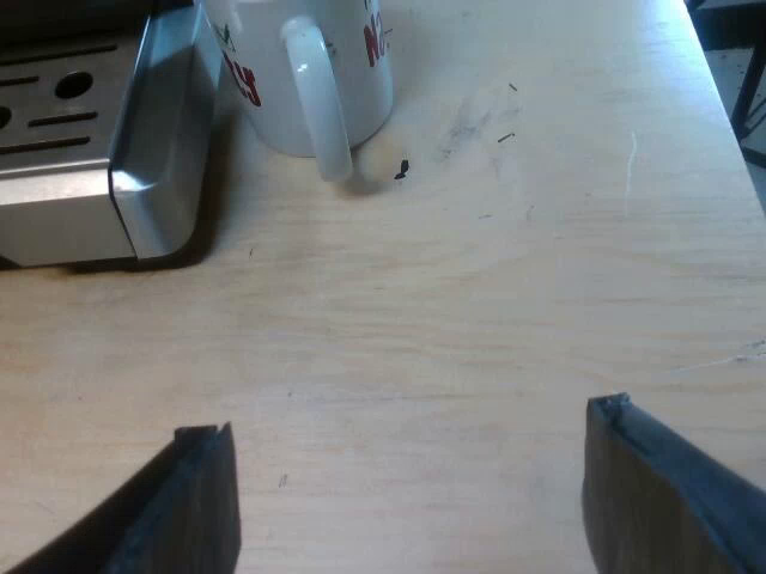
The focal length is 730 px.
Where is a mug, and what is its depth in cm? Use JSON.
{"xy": [306, 60], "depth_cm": 30.5}
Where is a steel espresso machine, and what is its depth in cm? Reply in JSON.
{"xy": [110, 80], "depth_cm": 35.1}
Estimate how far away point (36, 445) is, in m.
0.313
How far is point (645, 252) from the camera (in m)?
0.327
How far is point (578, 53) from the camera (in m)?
0.404
